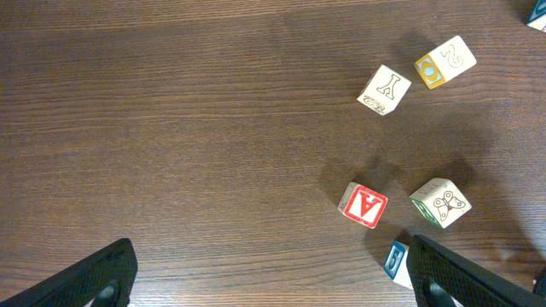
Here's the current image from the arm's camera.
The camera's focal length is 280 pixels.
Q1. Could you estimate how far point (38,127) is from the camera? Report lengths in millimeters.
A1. I'd estimate 295 millimeters.

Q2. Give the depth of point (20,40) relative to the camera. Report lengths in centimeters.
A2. I'd estimate 30.0 centimeters.

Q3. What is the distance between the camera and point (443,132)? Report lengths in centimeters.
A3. 26.8 centimeters, roughly.

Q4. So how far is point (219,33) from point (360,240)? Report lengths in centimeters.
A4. 25.2 centimeters or so.

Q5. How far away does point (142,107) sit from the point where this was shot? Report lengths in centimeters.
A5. Depth: 28.8 centimeters.

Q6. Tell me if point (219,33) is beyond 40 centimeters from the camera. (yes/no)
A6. no

